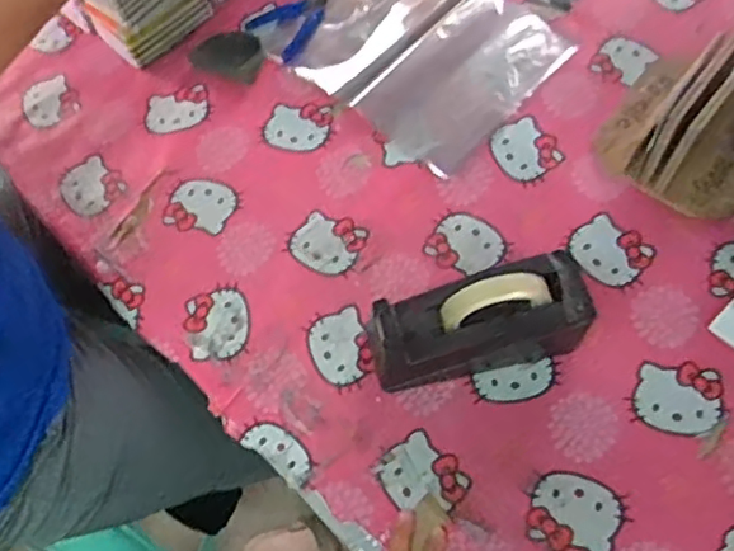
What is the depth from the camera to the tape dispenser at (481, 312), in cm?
70.6
